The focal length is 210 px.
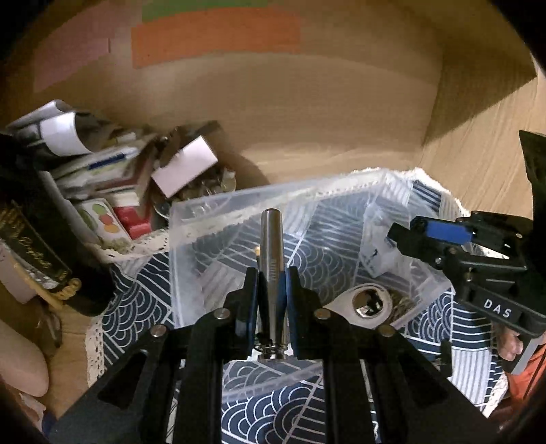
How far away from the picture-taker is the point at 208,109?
23.2 cm

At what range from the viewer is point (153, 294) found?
177 mm

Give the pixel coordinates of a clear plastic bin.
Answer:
[212, 219]

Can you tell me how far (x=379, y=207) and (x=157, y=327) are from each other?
11.21 inches

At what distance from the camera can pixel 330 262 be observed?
0.735 feet

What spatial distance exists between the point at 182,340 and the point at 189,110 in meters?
0.254

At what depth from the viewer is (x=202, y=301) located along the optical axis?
182 mm

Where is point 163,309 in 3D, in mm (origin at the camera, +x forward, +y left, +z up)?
(168, 104, -85)

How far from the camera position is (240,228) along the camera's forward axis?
24.3 cm

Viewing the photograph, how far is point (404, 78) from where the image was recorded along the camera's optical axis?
24.6 centimetres

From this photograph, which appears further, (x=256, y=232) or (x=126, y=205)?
(x=256, y=232)

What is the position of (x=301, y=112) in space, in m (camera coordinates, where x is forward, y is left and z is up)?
(0.269, -0.042, 0.154)

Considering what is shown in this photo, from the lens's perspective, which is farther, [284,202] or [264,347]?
[284,202]

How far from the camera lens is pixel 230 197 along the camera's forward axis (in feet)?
0.624

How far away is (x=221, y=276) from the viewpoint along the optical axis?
208 mm

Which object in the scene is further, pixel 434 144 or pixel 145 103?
pixel 434 144

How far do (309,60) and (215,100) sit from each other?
134mm

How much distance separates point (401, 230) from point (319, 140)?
217 millimetres

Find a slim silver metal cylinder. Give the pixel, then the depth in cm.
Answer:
[272, 260], 12.4 cm
